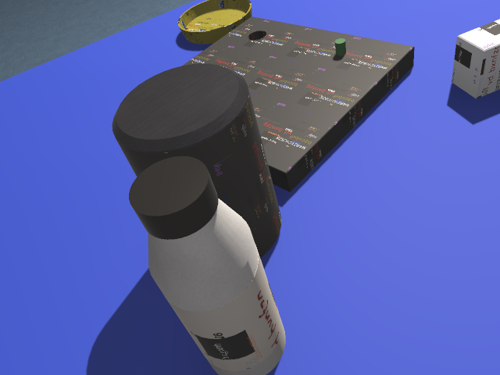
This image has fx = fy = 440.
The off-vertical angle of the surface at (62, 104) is 90 degrees.
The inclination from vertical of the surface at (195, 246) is 21 degrees.
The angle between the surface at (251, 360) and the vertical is 0 degrees.
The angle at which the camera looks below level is 44 degrees.
